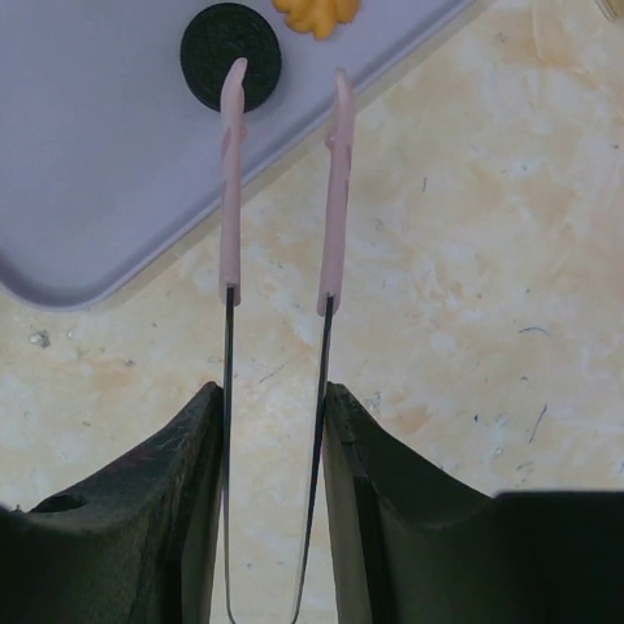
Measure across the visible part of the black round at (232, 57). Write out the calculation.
True size ≈ 4.4 cm
Endpoints: (181, 57), (280, 57)
Apparent size = 280 − 181 = 99 px
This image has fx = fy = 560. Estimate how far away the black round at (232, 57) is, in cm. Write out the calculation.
Depth = focal length × true size ÷ apparent size = 560 × 4.4 ÷ 99 = 24.9 cm
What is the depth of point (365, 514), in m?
0.074
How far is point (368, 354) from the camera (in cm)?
30.0
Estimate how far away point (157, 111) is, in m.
0.261
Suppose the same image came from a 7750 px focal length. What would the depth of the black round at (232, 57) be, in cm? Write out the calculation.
Depth = focal length × true size ÷ apparent size = 7750 × 4.4 ÷ 99 = 344.4 cm
